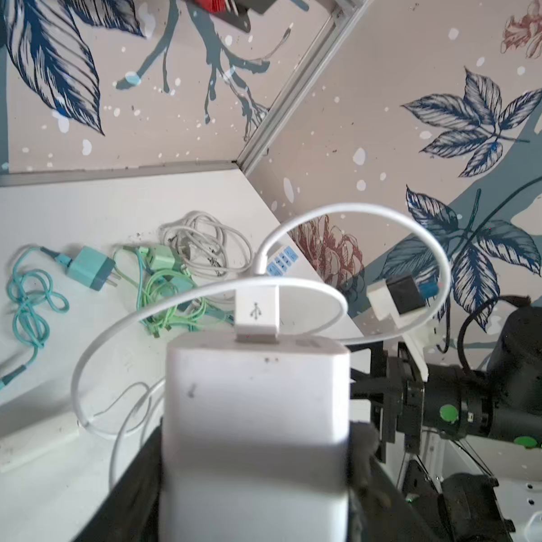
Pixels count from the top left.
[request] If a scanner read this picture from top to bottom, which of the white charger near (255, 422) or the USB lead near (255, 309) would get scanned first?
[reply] The USB lead
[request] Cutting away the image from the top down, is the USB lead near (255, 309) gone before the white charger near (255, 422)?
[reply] Yes
